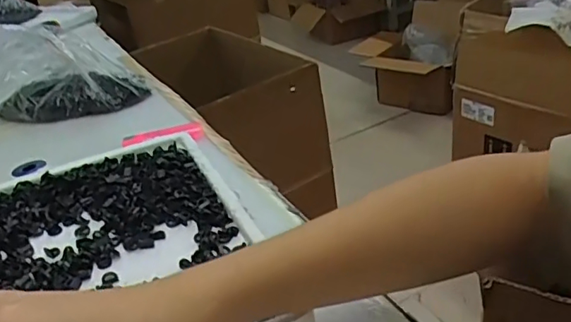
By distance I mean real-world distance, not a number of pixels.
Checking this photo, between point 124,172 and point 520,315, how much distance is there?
1.510 feet

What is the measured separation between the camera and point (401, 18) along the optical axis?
273.2cm

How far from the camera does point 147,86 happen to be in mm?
663

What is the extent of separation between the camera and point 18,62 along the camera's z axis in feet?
2.131

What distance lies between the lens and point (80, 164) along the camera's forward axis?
1.549 ft

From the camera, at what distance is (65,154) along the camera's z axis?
0.537 meters

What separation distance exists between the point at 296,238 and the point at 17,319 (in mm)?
124

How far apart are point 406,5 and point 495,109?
146.8 cm

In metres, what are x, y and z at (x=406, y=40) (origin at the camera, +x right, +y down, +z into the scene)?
(0.488, -0.483, 2.167)

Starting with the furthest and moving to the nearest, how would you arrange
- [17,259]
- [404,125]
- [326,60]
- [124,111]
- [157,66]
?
[326,60] → [404,125] → [157,66] → [124,111] → [17,259]

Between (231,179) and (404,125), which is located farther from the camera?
(404,125)

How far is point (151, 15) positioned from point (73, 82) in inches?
41.76

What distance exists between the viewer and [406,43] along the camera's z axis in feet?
7.098

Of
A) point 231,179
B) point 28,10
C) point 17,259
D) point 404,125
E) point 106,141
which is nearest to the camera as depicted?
point 17,259

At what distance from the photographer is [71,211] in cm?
41.4

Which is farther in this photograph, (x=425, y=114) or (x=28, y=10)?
(x=425, y=114)

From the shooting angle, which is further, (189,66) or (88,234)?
(189,66)

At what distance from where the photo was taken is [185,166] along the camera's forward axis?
452 millimetres

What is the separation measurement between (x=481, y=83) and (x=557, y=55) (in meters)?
0.233

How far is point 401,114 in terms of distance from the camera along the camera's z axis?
2003mm

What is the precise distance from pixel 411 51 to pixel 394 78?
246 millimetres

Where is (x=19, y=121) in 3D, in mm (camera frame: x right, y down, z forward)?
(-318, -48, 644)

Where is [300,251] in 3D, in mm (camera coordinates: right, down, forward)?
(7, 43, 257)
